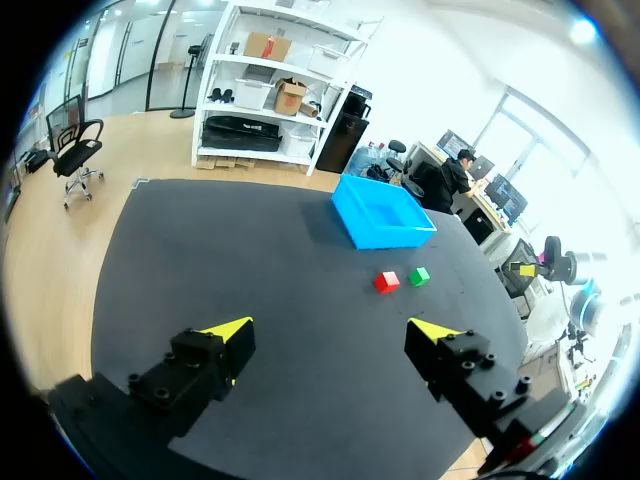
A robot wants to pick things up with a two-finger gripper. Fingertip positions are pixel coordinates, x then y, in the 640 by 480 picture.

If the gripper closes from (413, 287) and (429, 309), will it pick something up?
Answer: No

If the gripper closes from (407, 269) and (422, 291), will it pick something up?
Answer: Yes

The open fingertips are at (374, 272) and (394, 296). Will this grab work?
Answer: Yes

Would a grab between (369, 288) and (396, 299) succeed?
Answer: No

